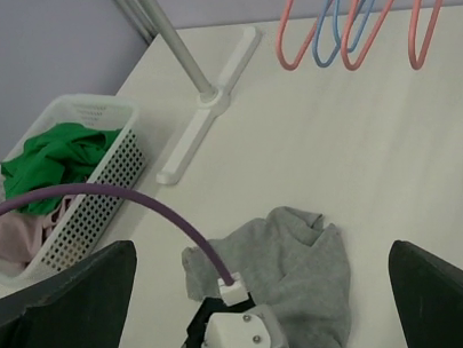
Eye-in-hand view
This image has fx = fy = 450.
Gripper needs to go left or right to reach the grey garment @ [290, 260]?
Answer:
right
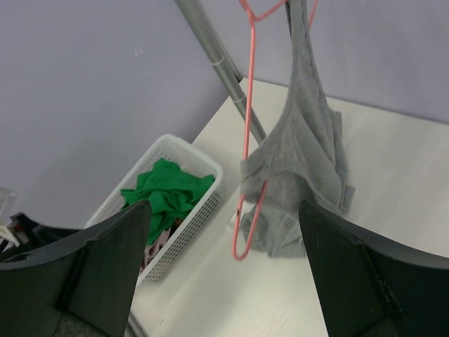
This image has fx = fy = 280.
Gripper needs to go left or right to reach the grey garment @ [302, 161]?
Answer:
right
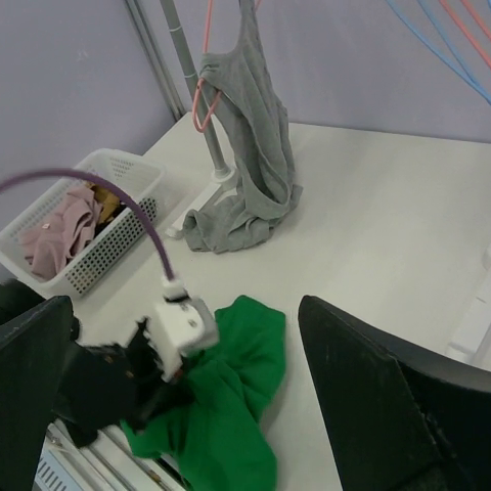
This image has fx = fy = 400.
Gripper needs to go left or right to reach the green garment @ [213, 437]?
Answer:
right
